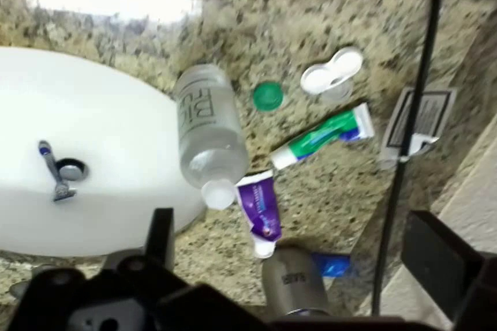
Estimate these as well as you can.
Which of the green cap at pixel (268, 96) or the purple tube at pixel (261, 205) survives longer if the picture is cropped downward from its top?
The purple tube
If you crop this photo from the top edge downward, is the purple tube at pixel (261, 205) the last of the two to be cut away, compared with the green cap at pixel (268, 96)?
Yes
